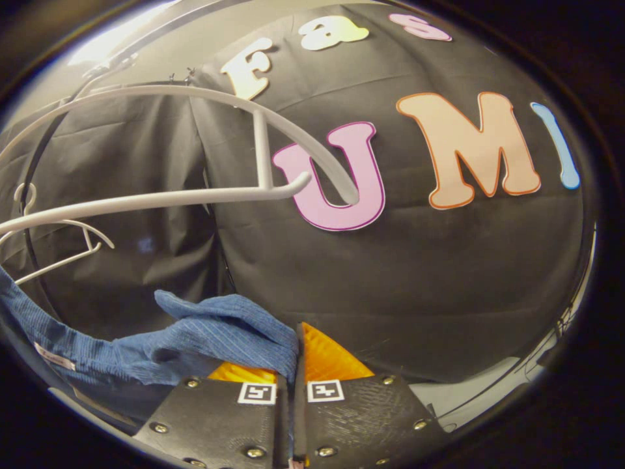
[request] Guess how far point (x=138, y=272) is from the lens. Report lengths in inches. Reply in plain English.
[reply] The range from the camera to point (x=138, y=272) is 18.5 inches.
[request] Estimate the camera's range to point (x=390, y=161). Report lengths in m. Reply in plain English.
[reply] From where the picture was taken, point (x=390, y=161) is about 0.441 meters away.
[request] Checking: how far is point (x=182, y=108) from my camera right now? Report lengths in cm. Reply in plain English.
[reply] In camera coordinates, point (x=182, y=108) has a depth of 67.2 centimeters.
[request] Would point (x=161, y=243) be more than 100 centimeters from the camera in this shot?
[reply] Nope
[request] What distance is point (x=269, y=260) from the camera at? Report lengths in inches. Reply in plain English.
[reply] From where the picture was taken, point (x=269, y=260) is about 27.1 inches away.
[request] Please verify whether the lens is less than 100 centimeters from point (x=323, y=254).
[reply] Yep
